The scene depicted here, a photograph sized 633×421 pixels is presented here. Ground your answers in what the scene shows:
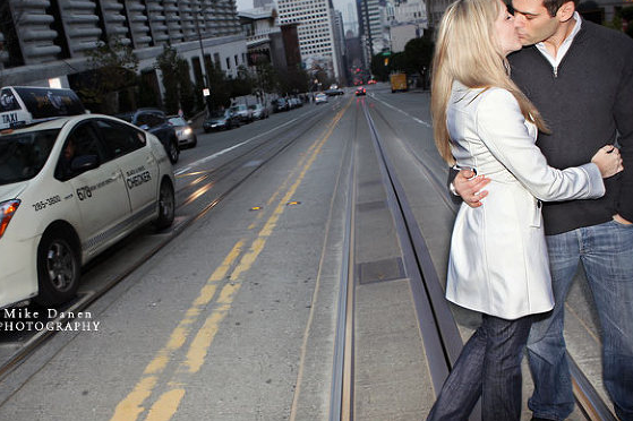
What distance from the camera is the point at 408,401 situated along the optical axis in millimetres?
3203

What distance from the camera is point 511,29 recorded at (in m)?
2.22

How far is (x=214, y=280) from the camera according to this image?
18.2ft

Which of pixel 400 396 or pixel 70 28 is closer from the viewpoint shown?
pixel 400 396

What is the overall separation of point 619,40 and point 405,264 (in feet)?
11.3

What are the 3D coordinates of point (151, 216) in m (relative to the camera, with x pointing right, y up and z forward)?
(-2.22, -0.08, 7.21)

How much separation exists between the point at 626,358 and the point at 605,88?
1.22 metres

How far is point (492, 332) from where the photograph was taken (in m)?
2.42

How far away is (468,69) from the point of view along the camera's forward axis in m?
2.15

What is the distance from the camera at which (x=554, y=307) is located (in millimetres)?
2470

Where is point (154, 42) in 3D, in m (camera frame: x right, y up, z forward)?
(-14.66, 15.20, 48.30)

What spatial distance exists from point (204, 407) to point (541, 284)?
6.92 feet

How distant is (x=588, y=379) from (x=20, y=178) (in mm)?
4853

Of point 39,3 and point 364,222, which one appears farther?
point 39,3

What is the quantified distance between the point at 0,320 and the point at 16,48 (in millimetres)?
28416

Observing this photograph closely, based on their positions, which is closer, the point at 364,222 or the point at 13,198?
the point at 13,198

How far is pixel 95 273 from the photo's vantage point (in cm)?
612

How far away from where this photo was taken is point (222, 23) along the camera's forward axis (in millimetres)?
69957

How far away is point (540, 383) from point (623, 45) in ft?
5.23

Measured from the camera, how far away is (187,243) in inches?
278

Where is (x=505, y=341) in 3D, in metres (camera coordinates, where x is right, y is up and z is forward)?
(0.81, -0.56, 2.40)

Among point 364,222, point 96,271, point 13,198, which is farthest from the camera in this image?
point 364,222

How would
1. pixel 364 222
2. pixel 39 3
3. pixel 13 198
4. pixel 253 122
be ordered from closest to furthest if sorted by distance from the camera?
pixel 13 198
pixel 364 222
pixel 39 3
pixel 253 122
